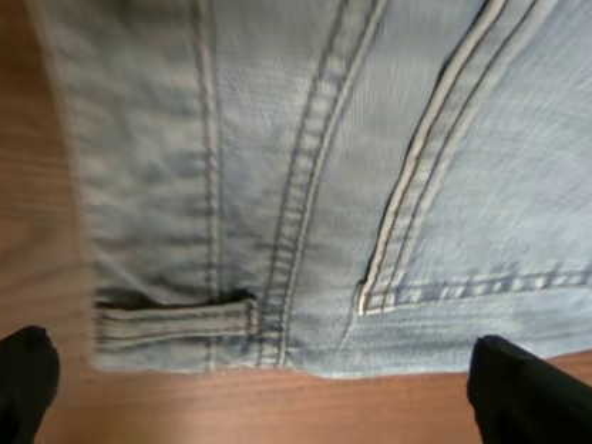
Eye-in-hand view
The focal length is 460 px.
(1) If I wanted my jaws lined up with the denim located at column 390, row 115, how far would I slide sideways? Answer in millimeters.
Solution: 41 mm to the right
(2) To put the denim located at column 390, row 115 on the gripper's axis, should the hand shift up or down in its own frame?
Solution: up
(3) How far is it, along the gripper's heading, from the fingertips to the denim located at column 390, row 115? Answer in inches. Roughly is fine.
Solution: 3 in
